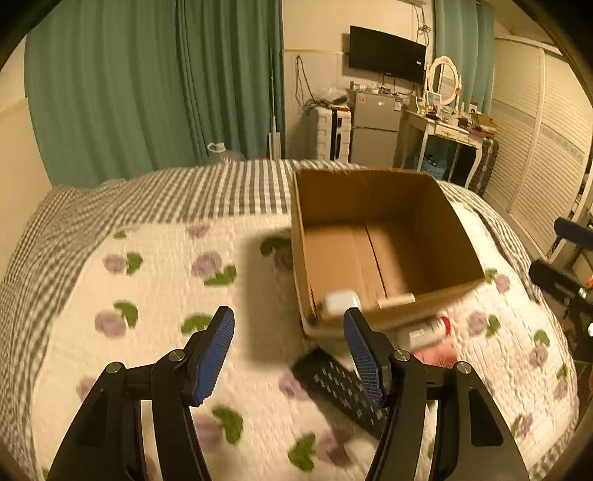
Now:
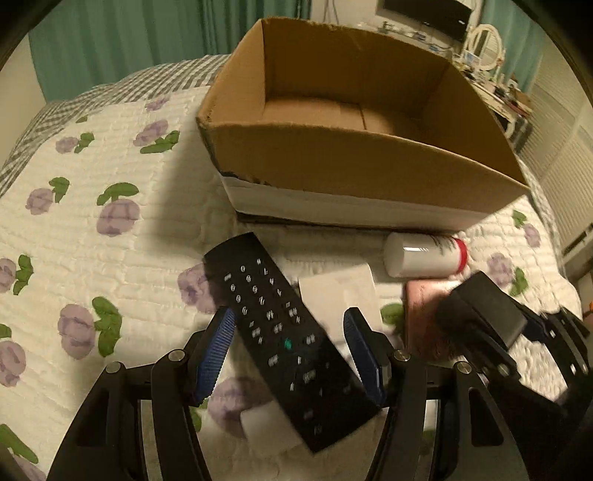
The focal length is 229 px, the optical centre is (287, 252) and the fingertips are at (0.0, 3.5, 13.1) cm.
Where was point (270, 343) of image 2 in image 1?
[355, 407]
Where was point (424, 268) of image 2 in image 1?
[424, 344]
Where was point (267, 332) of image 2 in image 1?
[351, 402]
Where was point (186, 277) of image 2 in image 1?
[283, 382]
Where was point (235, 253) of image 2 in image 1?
[314, 362]
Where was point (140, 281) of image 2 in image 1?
[249, 390]
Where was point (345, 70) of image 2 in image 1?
[355, 202]
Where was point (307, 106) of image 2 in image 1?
[329, 234]
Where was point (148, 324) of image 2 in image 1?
[264, 416]
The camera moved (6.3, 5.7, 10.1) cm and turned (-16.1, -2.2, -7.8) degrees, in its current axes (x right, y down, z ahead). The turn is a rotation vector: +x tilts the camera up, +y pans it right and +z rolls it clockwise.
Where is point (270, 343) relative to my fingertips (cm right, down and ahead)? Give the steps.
In image 1: (355, 407)
Lens distortion: too large to triangulate
Estimated depth: about 11.5 cm
Right of the camera: about -0.9 cm
Down from the camera: about 4.9 cm
Offset = (right, down, depth) - fingertips = (-0.9, 4.9, 11.5) - (0.0, 3.5, 13.1) = (-0.9, 1.4, -1.6) cm
Is that point where the fingertips would close? yes
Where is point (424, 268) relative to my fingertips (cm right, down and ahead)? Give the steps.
In image 1: (424, 344)
Lens distortion: too large to triangulate
Estimated depth: about 15.4 cm
Right of the camera: about 10.7 cm
Down from the camera: about 1.2 cm
Offset = (right, down, depth) - fingertips = (10.7, 1.2, 15.4) - (0.0, 3.5, 13.1) = (10.7, -2.3, 2.3) cm
Is that point where the fingertips would close? no
